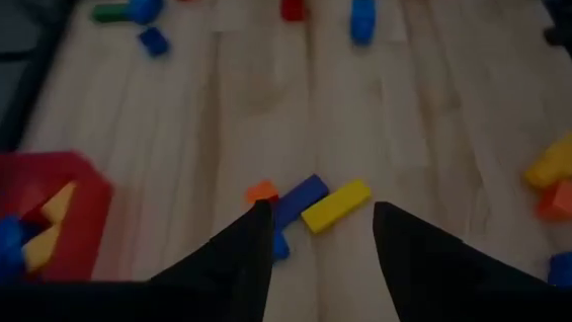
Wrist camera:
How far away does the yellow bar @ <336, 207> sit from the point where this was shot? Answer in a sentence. The yellow bar @ <336, 207> has a depth from the camera of 33.9 centimetres.
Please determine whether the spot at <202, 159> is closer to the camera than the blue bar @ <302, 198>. Nope.
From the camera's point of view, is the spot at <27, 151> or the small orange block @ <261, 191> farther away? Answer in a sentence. Between the small orange block @ <261, 191> and the spot at <27, 151>, the one lying at greater depth is the spot at <27, 151>.
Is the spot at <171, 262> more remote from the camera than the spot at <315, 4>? Nope.
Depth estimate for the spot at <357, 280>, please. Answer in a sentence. The image puts the spot at <357, 280> at a depth of 32.0 centimetres.
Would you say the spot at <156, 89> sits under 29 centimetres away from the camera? Nope.
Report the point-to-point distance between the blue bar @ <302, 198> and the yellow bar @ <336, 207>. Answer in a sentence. The estimated distance from the yellow bar @ <336, 207> to the blue bar @ <302, 198> is 3.7 centimetres.
